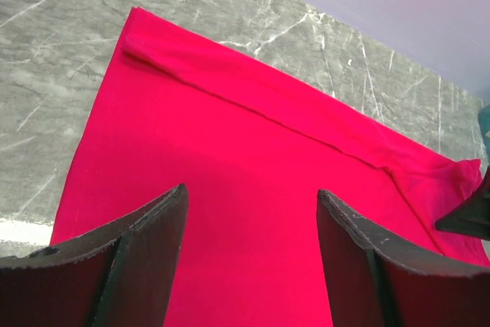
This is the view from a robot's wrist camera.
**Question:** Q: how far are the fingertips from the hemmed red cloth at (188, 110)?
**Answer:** Around 25.0 centimetres to the hemmed red cloth at (188, 110).

